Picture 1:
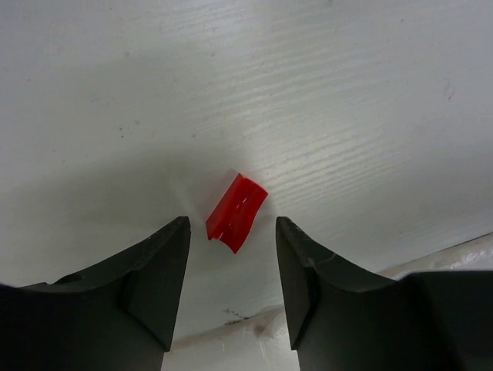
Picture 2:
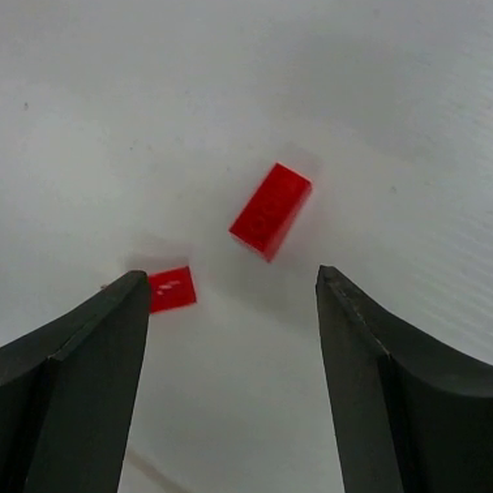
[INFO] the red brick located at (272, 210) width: 0.018 m
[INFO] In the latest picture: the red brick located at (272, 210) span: 0.032 m
